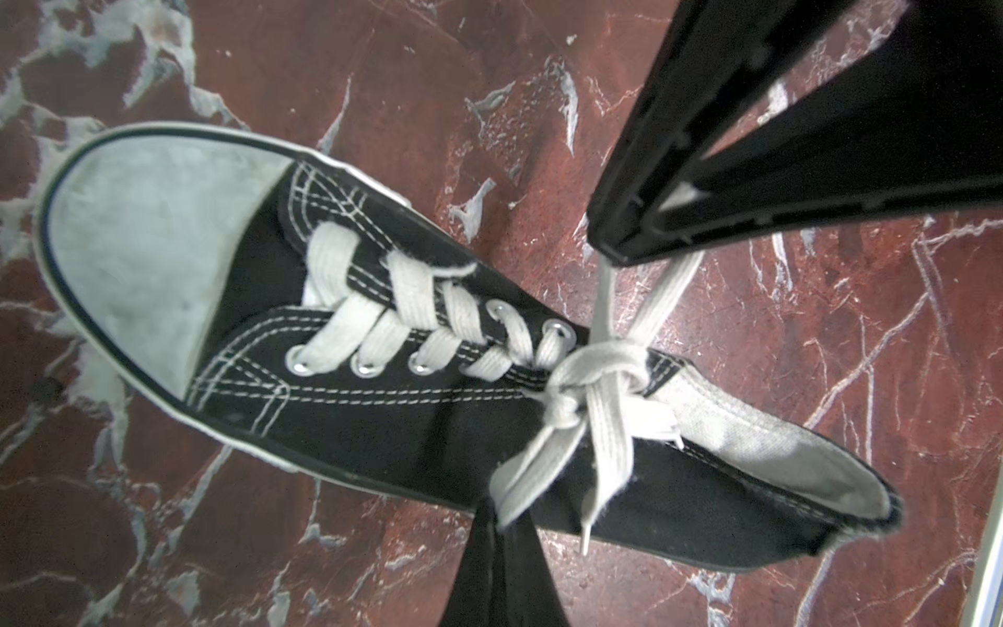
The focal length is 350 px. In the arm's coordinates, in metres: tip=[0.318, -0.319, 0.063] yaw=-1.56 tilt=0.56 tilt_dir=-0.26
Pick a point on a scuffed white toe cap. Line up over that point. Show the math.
Scuffed white toe cap: at (154, 203)
Where the gripper would land: (490, 482)
Offset right in the image ≈ -0.087 m
Offset up in the image ≈ 0.076 m
Image right, in the arm's axes = (cos(yaw), sin(yaw)) = (cos(-1.56), sin(-1.56)) = (0.011, -1.000)
Image up, in the arm's axes = (-sin(yaw), cos(yaw)) = (1.000, 0.011)
Move = offset right × image right + offset up × image up = -0.087 × (0.011, -1.000) + 0.076 × (1.000, 0.011) = (0.075, 0.088) m
New position = tip + move = (0.318, -0.319) + (0.075, 0.088) = (0.393, -0.231) m
Distance to move = √(0.075² + 0.088²) = 0.116 m
Lined up already (within 0.02 m)? 0.116 ≥ 0.02, so no
